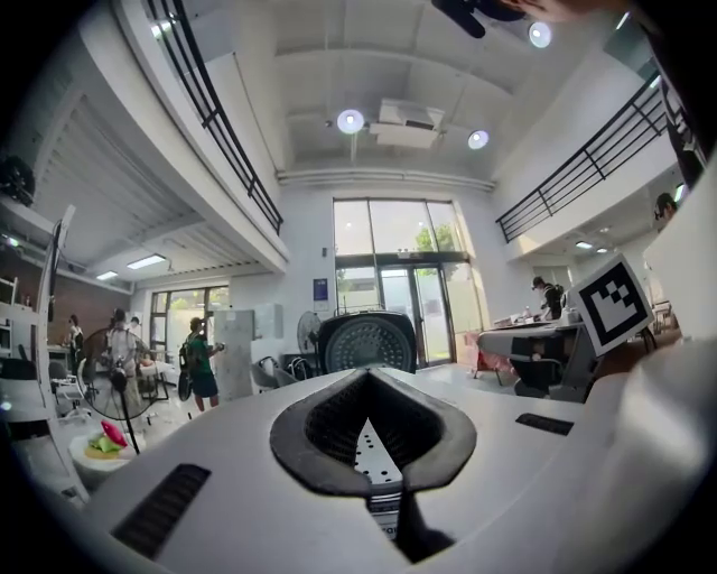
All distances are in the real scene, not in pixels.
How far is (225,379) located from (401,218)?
209.53 inches

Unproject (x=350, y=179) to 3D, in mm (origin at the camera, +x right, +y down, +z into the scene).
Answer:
(-365, -2643, 3810)

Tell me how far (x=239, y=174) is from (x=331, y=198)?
2350 millimetres

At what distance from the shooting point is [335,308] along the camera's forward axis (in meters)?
3.288

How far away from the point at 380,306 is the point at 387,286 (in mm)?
526

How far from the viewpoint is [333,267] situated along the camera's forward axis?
11.507 ft

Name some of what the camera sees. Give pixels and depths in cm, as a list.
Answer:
- lid [364,342]: 43.4 cm

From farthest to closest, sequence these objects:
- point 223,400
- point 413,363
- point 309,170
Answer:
point 309,170
point 223,400
point 413,363

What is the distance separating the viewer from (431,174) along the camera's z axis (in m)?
3.887

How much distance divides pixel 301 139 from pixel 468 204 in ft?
16.355

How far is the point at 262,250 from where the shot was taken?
237.7 centimetres

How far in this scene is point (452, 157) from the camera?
422.5 cm

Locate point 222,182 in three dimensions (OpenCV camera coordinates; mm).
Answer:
(-1450, -1064, 1270)

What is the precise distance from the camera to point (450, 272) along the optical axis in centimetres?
404.1

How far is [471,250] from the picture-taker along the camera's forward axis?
4040mm

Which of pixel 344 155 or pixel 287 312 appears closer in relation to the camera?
pixel 287 312

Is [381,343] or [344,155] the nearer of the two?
[381,343]

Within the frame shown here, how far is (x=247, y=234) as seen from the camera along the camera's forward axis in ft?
6.325
